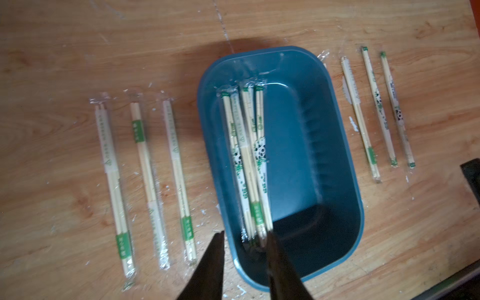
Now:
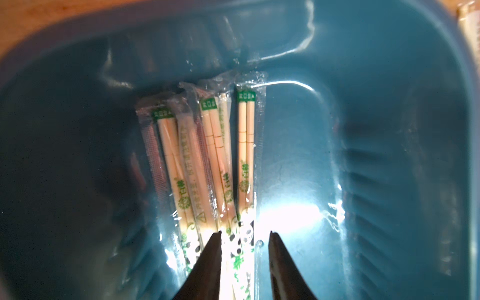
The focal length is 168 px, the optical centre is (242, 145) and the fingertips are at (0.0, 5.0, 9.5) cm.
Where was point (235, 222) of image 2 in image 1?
[256, 143]
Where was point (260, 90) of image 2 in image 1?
[264, 86]
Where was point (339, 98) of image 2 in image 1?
[297, 89]
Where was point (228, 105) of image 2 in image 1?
[252, 92]
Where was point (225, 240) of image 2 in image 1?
[253, 150]
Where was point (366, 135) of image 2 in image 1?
[308, 102]
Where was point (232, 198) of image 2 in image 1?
[255, 133]
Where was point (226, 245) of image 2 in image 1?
[253, 153]
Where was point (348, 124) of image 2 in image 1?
[302, 100]
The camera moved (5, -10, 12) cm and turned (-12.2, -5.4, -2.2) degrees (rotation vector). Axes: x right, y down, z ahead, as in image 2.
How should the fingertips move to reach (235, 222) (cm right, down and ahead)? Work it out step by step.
In image 1: (256, 143)
Lens distortion: small
Corrected for the turn = (256, 143) rotated by (12.2, 5.4, 2.2) degrees = (274, 107)
Shift in y = 107 - 222 = -115 px
Pixels from centre = 107 - 145 = -38 px
Depth = (focal length * move down - pixels from centre * move ahead) / shift = (168 * (-10) - (-38) * 12) / (-115) = (-1680 - (-456)) / (-115) = -1224 / (-115) = 10.6 cm
Right of the camera: about -0.4 cm
Down from the camera: about 4.6 cm
From the fingertips = (right, down, depth) - fingertips = (-0.4, 4.6, 10.6) - (0.0, 5.0, 9.5) = (-0.4, -0.4, 1.1) cm
Is that point where the fingertips would close? maybe
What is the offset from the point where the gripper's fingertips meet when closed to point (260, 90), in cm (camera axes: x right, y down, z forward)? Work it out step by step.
In image 1: (264, 86)
Lens distortion: small, but non-square pixels can throw off triangulation
Estimated depth: about 10.5 cm
Right of the camera: about 1.2 cm
Down from the camera: about -3.3 cm
From the fingertips = (right, down, depth) - fingertips = (1.2, -3.3, 10.5) - (0.0, 5.0, 9.5) = (1.2, -8.3, 1.0) cm
Is that point where the fingertips would close? no
